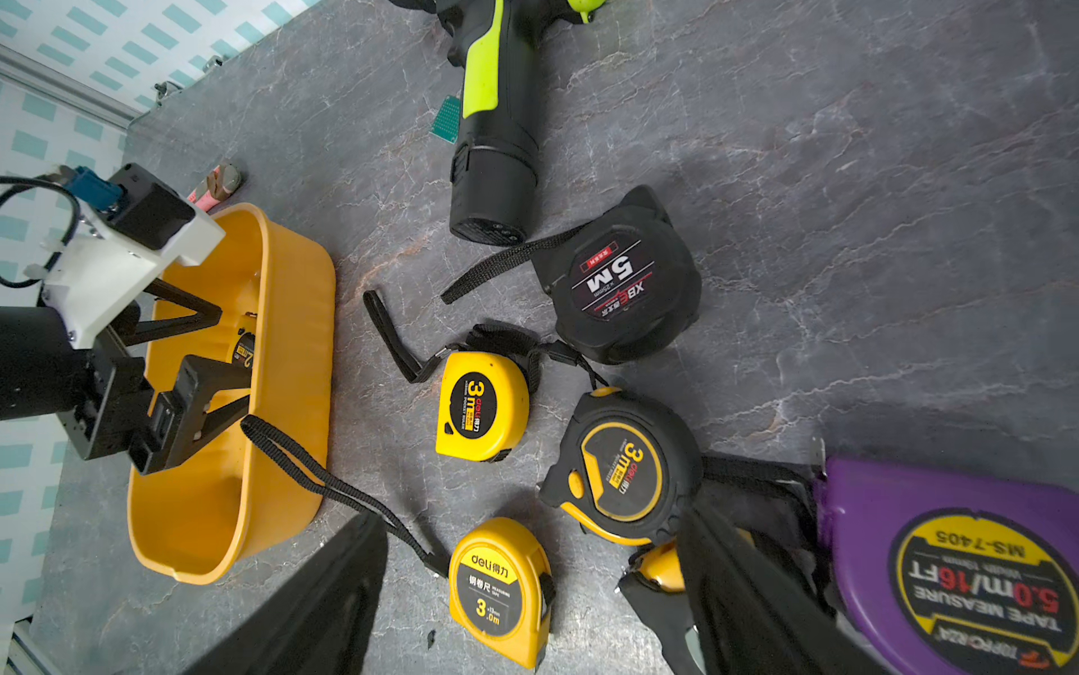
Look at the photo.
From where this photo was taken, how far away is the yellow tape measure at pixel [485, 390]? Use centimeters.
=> Roughly 21 cm from the viewpoint.
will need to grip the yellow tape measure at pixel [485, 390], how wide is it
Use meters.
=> 0.06 m
